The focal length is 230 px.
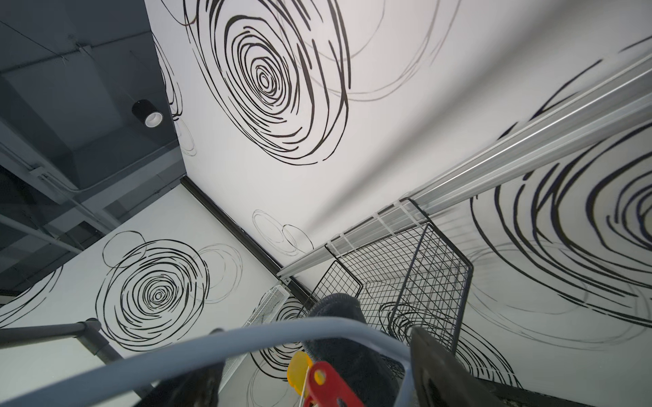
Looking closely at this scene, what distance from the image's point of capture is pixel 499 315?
1.281ft

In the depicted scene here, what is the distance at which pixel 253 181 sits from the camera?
0.592 meters

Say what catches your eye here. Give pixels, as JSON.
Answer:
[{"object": "red peg", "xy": [327, 384]}]

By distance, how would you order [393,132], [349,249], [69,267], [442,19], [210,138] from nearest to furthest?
[442,19] → [393,132] → [349,249] → [210,138] → [69,267]

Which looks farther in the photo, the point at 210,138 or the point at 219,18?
the point at 210,138

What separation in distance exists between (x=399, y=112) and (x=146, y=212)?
36.49 inches

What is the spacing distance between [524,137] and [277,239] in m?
0.674

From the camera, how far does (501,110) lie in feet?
0.703

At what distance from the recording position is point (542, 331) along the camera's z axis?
13.85 inches

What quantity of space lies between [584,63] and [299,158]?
34.8 centimetres

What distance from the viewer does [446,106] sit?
0.237m

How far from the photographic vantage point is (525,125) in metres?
0.207

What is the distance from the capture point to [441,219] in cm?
34.3

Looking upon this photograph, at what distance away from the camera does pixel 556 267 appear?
28.7cm

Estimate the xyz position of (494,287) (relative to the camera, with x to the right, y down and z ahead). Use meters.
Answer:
(0.280, 0.127, 0.364)

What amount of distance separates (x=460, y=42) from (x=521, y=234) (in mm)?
232

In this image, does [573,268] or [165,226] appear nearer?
[573,268]

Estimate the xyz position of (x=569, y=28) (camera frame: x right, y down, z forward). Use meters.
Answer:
(0.180, -0.117, 0.163)
